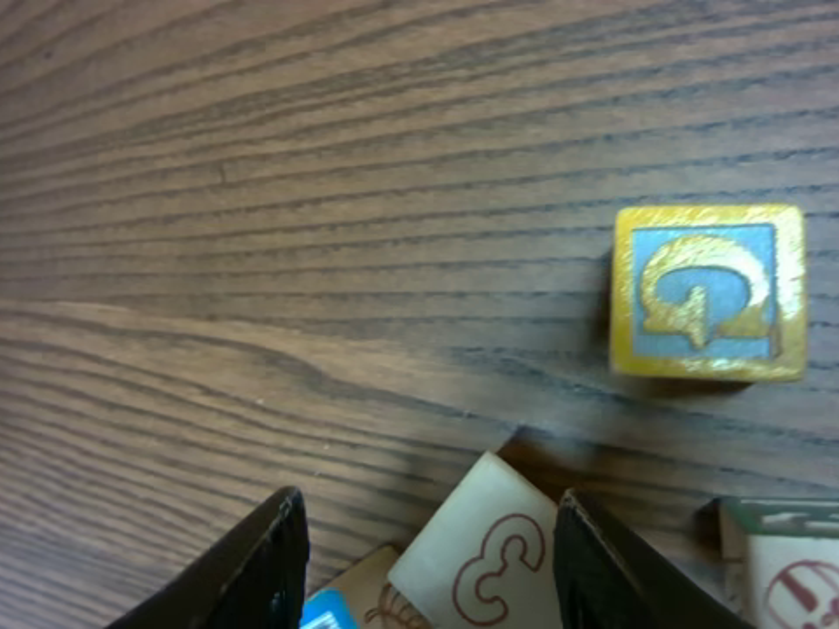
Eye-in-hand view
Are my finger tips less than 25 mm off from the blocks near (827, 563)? Nope
